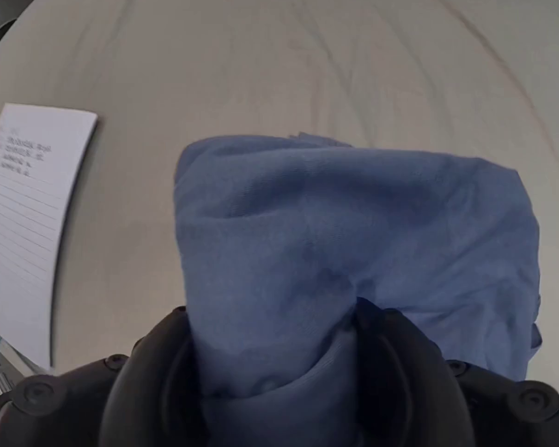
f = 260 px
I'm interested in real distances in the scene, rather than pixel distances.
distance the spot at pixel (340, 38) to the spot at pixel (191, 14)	14cm
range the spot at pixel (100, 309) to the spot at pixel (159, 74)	17cm
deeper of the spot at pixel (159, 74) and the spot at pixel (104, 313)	the spot at pixel (159, 74)
